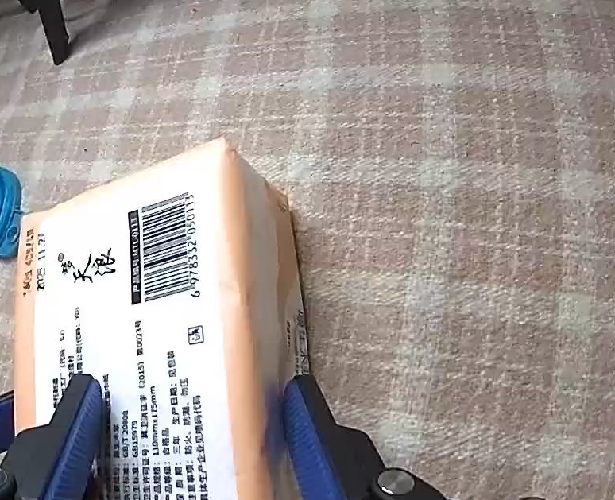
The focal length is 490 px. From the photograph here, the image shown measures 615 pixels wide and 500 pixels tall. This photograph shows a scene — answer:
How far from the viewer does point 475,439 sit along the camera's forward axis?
0.13 metres

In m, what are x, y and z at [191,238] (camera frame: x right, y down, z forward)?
(-0.029, -0.003, 0.119)

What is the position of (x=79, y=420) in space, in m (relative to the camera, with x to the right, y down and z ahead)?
(-0.045, 0.036, 0.089)

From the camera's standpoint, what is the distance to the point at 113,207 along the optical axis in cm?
13.2

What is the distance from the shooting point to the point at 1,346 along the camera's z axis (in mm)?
190

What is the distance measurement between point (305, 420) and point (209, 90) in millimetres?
153

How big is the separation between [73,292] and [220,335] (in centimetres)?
5.1

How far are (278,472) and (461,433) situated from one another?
0.191 feet

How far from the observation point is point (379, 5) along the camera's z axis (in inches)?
7.47

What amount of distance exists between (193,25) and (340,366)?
0.18 metres

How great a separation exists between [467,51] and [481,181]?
0.06m

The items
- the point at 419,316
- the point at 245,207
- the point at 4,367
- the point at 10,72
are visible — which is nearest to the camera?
the point at 245,207

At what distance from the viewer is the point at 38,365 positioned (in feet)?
0.40

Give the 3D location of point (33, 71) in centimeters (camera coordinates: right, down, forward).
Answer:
(-16.5, -11.4, 25.8)

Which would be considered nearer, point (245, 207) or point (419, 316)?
point (245, 207)

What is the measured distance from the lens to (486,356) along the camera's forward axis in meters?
0.14

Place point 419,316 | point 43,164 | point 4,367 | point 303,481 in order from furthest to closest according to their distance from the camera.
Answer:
point 43,164, point 4,367, point 419,316, point 303,481

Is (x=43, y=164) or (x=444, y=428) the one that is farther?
(x=43, y=164)

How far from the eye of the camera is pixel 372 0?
192 millimetres

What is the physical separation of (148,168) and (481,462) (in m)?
0.13

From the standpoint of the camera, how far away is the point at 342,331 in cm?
15.0

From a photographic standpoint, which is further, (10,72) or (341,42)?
(10,72)

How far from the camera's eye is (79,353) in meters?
0.12
